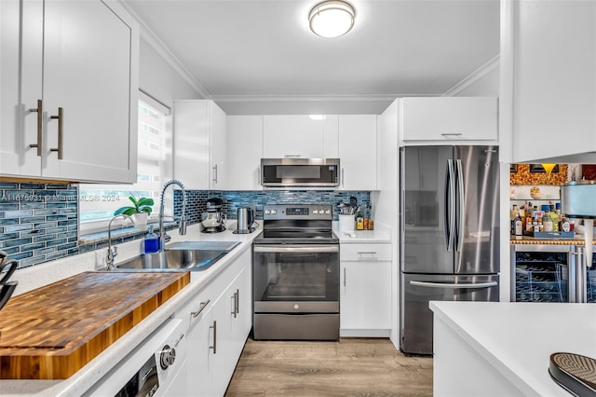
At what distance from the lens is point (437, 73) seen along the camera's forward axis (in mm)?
2826

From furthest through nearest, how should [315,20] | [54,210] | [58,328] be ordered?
[315,20] → [54,210] → [58,328]

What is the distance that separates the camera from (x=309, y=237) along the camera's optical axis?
3.00 meters

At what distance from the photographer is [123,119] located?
51.4 inches

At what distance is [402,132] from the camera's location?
2.47 metres

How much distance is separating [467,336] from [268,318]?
206cm

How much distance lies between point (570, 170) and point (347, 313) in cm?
268

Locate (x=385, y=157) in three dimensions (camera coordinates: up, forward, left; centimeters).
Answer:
(40, 289, -84)

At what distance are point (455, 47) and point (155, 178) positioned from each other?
261 cm

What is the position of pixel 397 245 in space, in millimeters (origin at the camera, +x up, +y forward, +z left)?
(-397, 2527, -837)

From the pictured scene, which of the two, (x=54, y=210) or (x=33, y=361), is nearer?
(x=33, y=361)

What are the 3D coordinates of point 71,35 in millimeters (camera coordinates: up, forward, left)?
(548, 1011, 765)

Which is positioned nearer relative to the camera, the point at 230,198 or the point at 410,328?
the point at 410,328

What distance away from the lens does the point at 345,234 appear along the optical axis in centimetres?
293

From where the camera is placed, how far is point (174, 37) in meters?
2.19

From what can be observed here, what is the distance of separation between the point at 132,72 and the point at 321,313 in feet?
7.46

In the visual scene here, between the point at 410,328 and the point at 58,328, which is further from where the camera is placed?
the point at 410,328

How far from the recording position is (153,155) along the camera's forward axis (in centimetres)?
241

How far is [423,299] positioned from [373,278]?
43 cm

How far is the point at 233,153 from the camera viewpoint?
3.11 metres

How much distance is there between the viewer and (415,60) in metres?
2.55

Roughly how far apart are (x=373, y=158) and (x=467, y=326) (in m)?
2.33

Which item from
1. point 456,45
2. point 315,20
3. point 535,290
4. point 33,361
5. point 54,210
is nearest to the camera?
point 33,361
